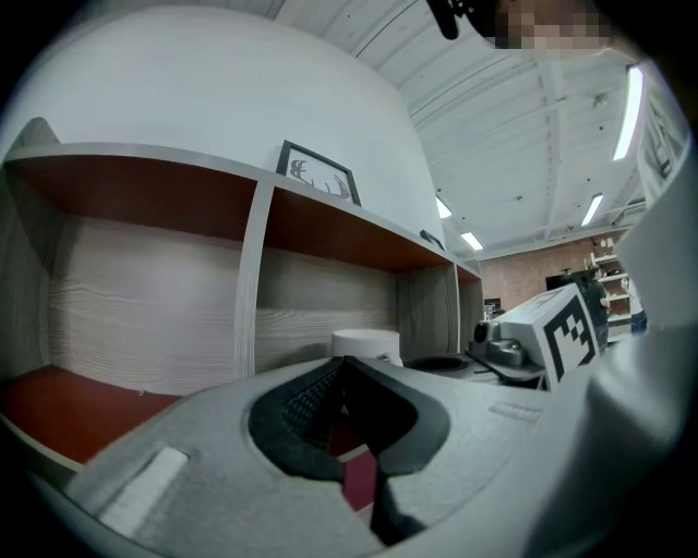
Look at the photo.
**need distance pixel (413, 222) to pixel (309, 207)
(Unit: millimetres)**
426

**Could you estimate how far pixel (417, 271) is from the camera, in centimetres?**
33.0

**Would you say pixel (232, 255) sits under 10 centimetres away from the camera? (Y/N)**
N

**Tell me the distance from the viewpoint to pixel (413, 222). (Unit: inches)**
18.4

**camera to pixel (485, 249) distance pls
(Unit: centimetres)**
401.5

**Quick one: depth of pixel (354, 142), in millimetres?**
373

